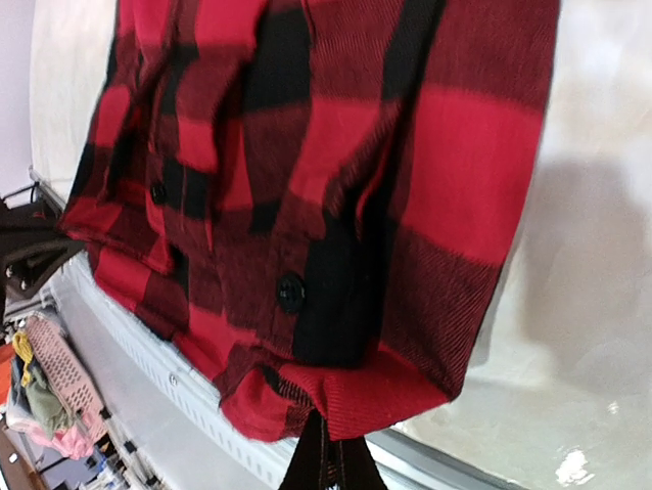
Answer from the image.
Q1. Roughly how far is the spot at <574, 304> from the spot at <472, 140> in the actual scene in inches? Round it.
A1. 2 in

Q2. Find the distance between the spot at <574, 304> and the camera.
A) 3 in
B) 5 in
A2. A

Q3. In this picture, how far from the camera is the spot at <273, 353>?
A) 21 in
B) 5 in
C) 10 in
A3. B

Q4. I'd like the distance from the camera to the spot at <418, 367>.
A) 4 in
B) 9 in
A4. A

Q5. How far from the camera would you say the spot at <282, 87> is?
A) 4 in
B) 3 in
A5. A

